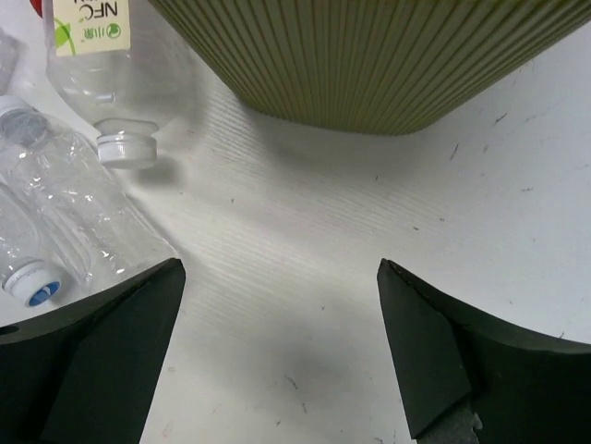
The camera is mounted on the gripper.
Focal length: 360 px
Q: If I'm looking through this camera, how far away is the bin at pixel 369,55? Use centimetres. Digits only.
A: 15.8
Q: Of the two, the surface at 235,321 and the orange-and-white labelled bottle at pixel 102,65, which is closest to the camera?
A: orange-and-white labelled bottle at pixel 102,65
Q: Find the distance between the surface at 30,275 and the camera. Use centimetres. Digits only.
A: 27.0
